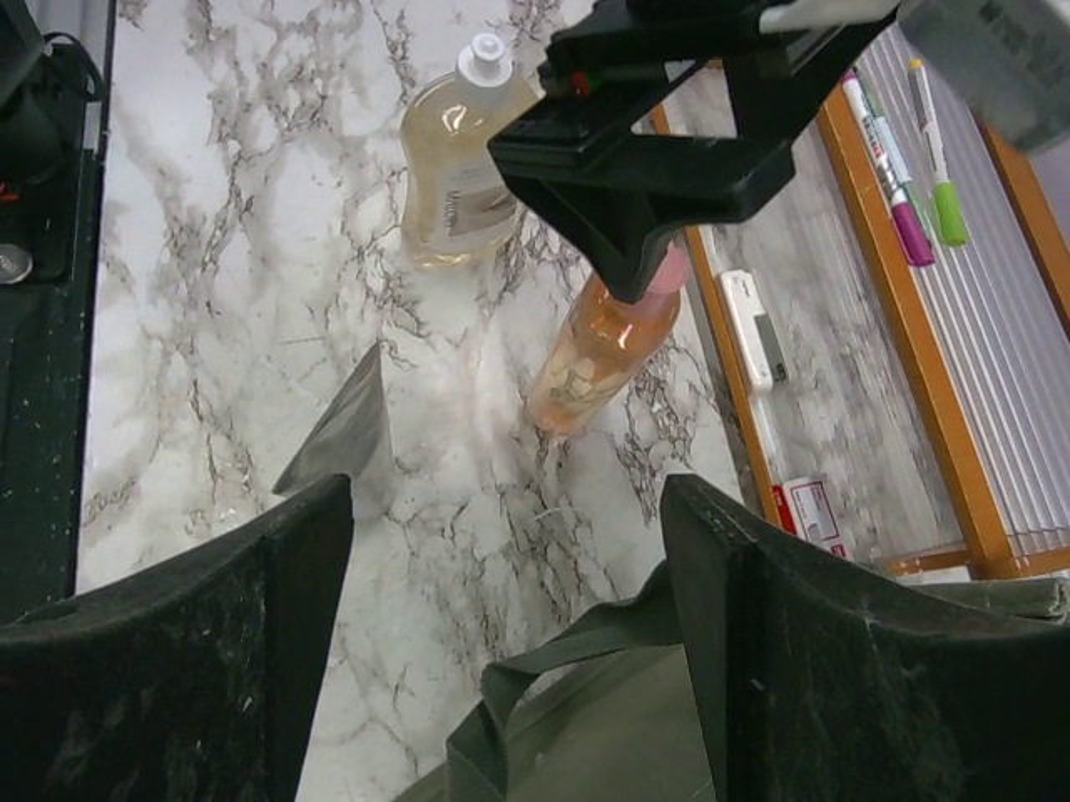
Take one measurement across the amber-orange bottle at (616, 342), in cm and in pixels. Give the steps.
True size ≈ 4.7 cm
Endpoints: (569, 314), (645, 359)
Size in the image = √((645 − 569)² + (359 − 314)²) = 88 px
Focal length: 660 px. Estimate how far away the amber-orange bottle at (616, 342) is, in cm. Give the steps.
Distance from the camera = focal length × true size / size in the image = 660 × 4.7 / 88 = 35.2 cm
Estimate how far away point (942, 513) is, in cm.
52.9
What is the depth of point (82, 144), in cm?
48.6
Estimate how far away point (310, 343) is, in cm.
47.6
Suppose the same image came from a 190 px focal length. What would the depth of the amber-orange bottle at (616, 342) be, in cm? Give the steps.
Distance from the camera = focal length × true size / size in the image = 190 × 4.7 / 88 = 10.1 cm
